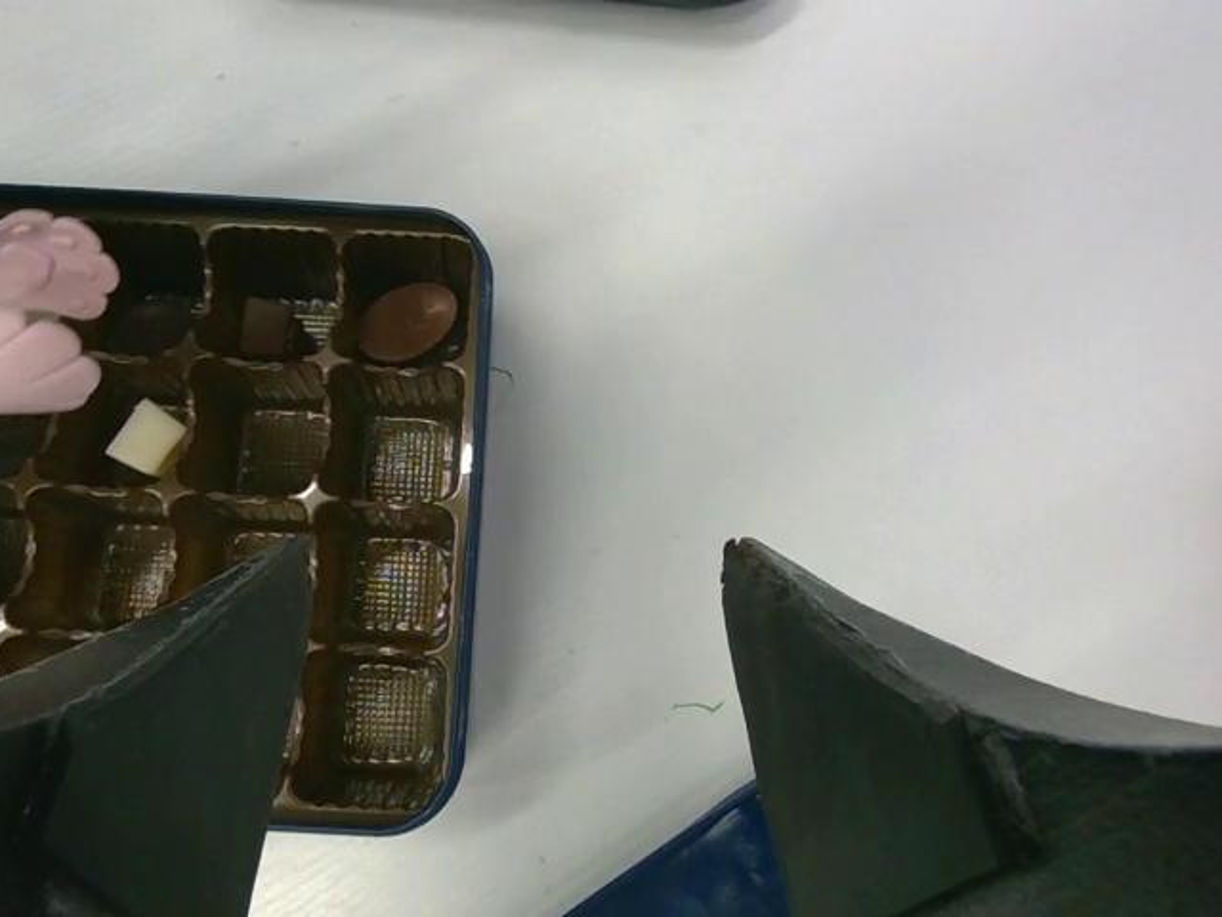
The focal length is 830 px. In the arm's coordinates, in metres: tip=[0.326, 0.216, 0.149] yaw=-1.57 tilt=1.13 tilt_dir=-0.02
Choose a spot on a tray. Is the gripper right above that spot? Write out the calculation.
Tray: at (0, 545)
Going straight down, the gripper lands at: (500, 607)
Offset right in the image ≈ -0.168 m
Offset up in the image ≈ 0.018 m
Image right, in the arm's axes = (cos(yaw), sin(yaw)) = (cos(-1.57), sin(-1.57)) = (0.001, -1.000)
Image up, in the arm's axes = (-sin(yaw), cos(yaw)) = (1.000, 0.001)
Move = offset right · image right + offset up · image up = -0.168 · (0.001, -1.000) + 0.018 · (1.000, 0.001) = (0.018, 0.168) m
Target = tip + move = (0.326, 0.216) + (0.018, 0.168) = (0.344, 0.384) m
Length of the move = √(0.018² + 0.168²) = 0.169 m
Lined up (within 0.02 m)? 0.169 ≥ 0.02, so no
